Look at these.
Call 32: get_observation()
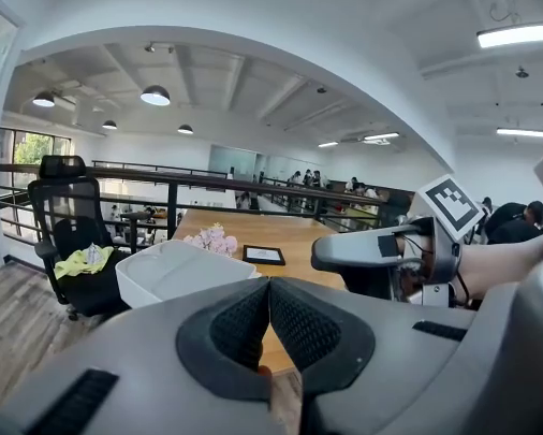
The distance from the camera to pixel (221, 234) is 2 ft.
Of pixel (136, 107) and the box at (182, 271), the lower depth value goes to the box at (182, 271).
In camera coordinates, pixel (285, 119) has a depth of 19 ft.
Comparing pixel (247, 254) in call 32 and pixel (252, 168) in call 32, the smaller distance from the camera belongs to pixel (247, 254) in call 32.
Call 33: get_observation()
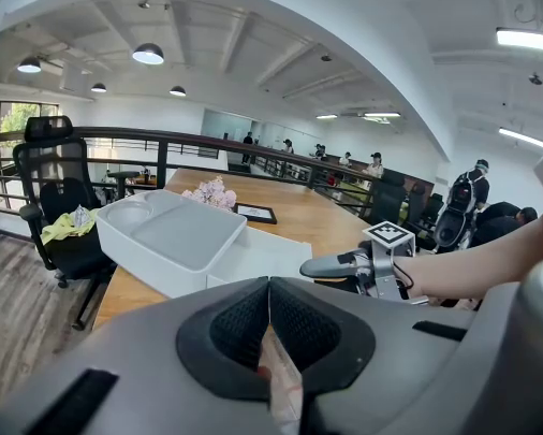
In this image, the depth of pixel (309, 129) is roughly 19 ft.
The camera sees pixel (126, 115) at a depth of 12 ft.
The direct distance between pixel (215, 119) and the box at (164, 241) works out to 22 ft.
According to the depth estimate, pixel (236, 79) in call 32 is 11 ft from the camera.
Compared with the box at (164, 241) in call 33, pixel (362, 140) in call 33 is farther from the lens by 17 ft.
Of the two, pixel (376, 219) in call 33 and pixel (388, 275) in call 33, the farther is pixel (376, 219) in call 33.
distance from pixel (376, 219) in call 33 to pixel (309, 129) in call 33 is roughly 18 ft
